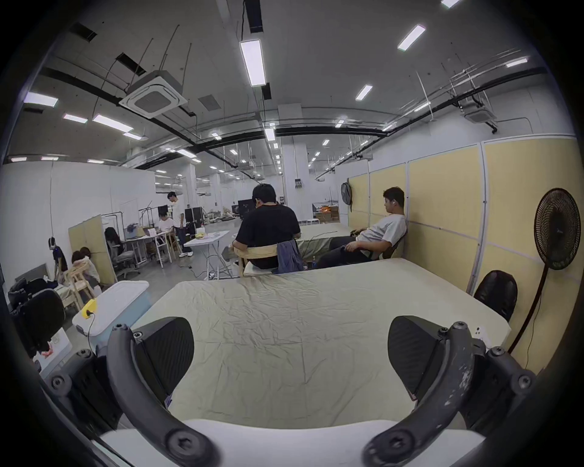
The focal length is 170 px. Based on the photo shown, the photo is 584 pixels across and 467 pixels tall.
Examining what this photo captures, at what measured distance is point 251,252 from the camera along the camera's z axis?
4.491 ft

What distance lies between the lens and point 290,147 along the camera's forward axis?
258.75 inches

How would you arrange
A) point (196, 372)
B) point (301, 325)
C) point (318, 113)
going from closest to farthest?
point (196, 372) → point (301, 325) → point (318, 113)

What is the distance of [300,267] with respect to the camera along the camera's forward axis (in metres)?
1.548

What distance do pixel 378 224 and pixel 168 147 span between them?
8505mm

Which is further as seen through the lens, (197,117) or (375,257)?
(197,117)

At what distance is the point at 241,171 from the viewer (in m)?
8.302

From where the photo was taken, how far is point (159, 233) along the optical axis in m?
3.211

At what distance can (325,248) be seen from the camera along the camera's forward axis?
2.347m

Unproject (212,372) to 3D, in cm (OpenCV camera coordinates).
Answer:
(-30.5, 52.8, 47.1)

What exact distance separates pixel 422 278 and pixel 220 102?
25.007 feet

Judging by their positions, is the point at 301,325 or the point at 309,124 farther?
the point at 309,124

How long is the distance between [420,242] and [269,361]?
1.717 m

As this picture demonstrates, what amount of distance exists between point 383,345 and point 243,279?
42.05 inches

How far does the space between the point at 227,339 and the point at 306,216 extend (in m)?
6.637

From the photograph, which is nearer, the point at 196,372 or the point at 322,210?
the point at 196,372

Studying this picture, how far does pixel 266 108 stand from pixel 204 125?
2950 millimetres

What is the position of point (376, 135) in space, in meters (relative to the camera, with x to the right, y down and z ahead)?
(3.606, -4.219, 6.018)

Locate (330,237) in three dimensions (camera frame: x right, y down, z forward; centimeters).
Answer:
(51.9, 5.0, 231.9)

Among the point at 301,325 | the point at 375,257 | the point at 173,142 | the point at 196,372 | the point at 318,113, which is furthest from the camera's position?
the point at 318,113

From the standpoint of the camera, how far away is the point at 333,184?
27.093ft

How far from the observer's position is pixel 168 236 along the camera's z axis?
3.584m

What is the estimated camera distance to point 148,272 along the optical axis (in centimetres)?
288.6
